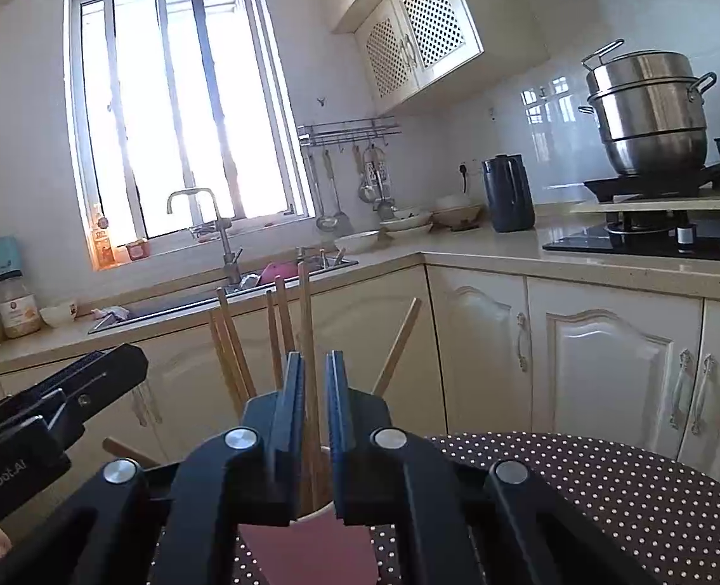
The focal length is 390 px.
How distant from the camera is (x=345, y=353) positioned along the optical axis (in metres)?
1.071

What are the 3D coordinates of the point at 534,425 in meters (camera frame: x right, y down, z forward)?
(0.429, 0.325, 0.848)

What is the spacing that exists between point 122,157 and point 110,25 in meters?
0.674

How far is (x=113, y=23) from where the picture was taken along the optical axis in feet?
3.904

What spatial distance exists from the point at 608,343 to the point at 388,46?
1349 millimetres

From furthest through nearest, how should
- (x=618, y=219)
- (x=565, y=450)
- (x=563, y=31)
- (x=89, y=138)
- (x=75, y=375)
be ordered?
(x=89, y=138)
(x=563, y=31)
(x=618, y=219)
(x=565, y=450)
(x=75, y=375)

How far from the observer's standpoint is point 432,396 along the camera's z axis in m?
1.212

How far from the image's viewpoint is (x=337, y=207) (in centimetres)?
161.0

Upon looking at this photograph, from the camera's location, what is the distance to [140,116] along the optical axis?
134.0 centimetres

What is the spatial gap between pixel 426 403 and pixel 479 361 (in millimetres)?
278

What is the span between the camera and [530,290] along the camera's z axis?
2.508 feet

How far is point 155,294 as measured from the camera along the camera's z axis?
52.97 inches

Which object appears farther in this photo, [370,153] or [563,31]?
[370,153]

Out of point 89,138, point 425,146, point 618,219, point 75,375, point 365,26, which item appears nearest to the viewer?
point 75,375

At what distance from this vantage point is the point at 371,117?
1611 mm

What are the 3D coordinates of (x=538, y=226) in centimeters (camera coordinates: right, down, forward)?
(54.6, -18.8, 108.7)

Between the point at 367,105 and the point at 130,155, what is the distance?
41.46 inches

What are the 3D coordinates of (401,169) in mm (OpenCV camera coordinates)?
(192, -547, 1687)

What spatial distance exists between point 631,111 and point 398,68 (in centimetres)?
101.9

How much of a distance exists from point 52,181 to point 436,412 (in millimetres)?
1655

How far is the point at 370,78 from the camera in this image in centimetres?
156.2

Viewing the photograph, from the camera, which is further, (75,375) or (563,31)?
(563,31)
